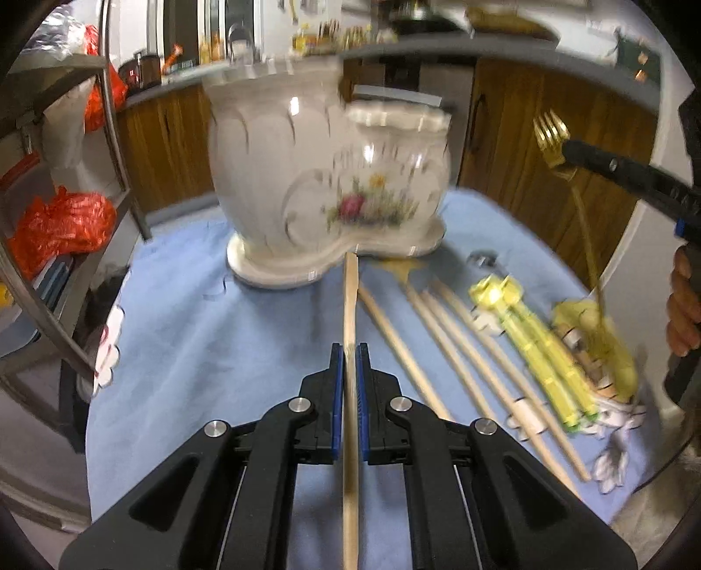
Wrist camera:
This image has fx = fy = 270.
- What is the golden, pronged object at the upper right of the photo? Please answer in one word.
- Fork
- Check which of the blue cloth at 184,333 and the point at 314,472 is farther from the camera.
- the blue cloth at 184,333
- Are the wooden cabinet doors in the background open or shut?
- The wooden cabinet doors in the background appear to be shut.
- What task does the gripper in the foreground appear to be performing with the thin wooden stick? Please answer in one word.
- Grasping
